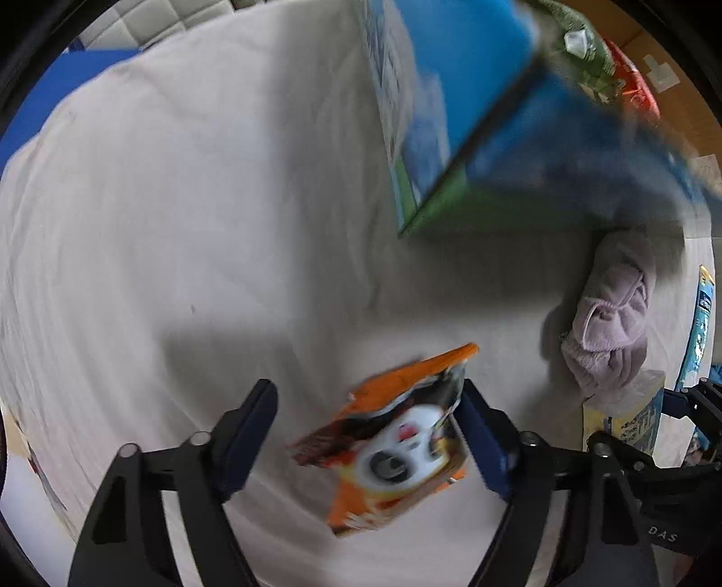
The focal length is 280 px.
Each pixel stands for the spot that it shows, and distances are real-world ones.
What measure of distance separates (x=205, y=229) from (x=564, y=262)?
0.182m

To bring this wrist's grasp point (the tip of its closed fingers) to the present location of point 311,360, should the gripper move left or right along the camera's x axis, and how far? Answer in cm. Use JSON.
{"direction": "left", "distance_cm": 2.2}

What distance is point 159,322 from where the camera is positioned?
0.374ft

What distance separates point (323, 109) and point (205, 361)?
0.137 metres

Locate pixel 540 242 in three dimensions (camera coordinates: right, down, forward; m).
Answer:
(0.089, -0.031, 0.115)

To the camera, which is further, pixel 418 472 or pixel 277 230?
pixel 277 230

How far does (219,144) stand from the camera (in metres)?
0.110

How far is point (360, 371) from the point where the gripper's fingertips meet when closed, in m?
0.015

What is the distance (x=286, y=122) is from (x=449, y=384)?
0.447 ft

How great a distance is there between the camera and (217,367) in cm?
11.6

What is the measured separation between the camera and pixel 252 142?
11.1 cm

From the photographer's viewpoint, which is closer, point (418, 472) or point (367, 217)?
point (418, 472)

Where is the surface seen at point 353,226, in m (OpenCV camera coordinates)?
(-0.004, -0.033, 0.114)

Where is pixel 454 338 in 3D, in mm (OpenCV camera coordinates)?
(40, 15, 117)

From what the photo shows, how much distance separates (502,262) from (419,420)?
0.267ft

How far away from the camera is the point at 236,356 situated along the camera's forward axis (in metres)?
0.116

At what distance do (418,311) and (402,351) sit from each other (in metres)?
0.018

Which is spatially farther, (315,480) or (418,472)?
(315,480)

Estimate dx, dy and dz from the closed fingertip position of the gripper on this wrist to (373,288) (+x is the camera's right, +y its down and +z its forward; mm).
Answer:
(4, -42, -15)

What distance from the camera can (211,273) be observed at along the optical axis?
114 millimetres

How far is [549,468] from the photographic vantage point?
0.173 ft

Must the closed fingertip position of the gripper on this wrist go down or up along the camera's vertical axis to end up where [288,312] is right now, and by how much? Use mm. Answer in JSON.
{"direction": "up", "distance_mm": 31}

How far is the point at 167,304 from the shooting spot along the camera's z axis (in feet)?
0.373

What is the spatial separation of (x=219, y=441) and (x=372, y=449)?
48 mm

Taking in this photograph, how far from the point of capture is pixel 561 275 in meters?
0.117
